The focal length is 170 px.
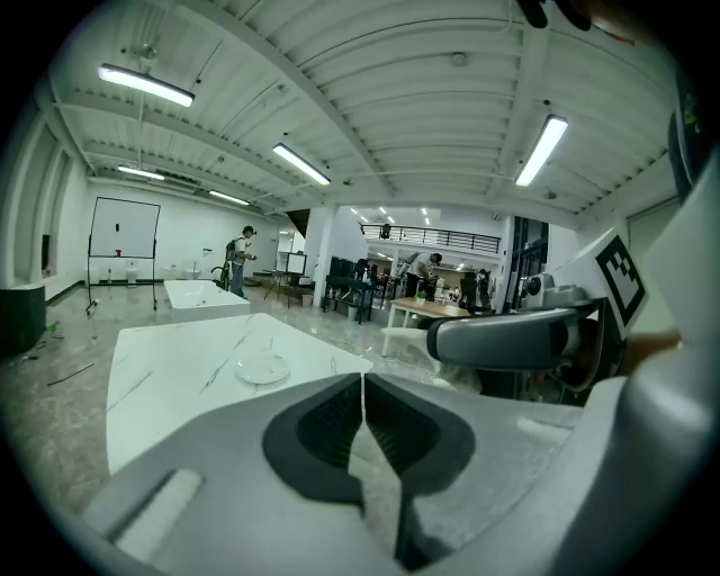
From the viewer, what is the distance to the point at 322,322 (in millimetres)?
3172

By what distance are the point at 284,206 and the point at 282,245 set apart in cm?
128.4

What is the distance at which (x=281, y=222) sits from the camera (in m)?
5.259

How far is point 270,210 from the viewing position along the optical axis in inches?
194.26

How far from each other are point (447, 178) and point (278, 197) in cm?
458.3

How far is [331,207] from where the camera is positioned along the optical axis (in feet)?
13.061

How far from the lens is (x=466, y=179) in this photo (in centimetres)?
234.0

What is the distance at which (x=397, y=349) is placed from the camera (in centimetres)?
250.1

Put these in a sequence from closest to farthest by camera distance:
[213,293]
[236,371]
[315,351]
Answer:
1. [236,371]
2. [315,351]
3. [213,293]

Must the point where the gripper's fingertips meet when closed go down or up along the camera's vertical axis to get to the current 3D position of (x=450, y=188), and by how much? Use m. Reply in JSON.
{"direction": "up", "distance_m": 1.970}

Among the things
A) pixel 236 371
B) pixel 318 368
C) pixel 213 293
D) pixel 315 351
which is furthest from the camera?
pixel 213 293

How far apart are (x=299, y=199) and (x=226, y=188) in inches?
80.99

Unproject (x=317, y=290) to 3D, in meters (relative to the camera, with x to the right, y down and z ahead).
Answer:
(-1.112, 0.057, 4.210)

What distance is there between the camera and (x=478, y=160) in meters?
1.781

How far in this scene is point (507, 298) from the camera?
5608 millimetres

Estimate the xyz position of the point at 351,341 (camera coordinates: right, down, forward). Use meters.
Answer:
(-0.158, 0.813, 2.537)

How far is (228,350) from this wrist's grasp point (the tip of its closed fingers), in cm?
61.3

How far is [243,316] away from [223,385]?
21.60 inches

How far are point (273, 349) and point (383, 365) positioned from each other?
5.555ft

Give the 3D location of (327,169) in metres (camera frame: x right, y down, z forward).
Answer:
(-0.657, -2.319, 2.871)

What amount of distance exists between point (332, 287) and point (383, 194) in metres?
2.403

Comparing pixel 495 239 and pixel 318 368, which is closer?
pixel 318 368

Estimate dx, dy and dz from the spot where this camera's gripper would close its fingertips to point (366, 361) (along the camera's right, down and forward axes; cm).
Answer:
(0.8, 21.7, 48.8)

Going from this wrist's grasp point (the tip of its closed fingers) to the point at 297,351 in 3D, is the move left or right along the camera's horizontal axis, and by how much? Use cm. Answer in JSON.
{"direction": "left", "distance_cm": 24.7}

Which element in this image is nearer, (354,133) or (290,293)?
(354,133)

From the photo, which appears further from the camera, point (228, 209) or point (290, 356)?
point (228, 209)

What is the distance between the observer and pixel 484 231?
6606mm
